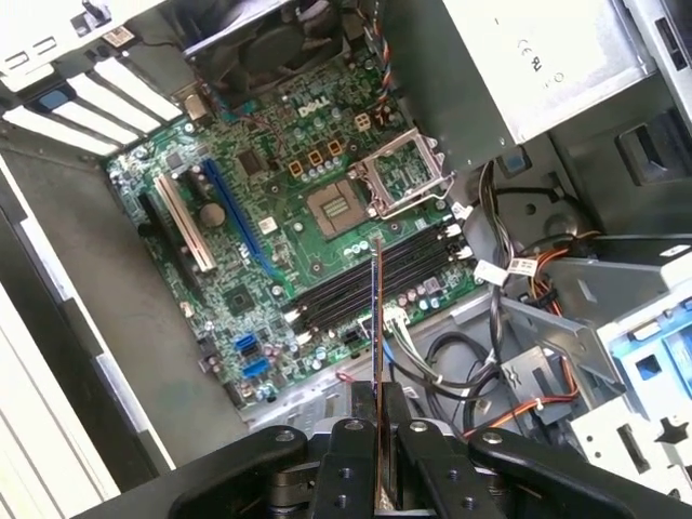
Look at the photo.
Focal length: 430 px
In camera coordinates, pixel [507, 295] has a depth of 373mm.
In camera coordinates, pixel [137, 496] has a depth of 83mm.
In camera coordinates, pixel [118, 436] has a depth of 214mm.
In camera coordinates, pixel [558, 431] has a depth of 340mm.
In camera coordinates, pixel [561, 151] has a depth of 366mm.
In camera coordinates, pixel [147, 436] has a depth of 219mm.
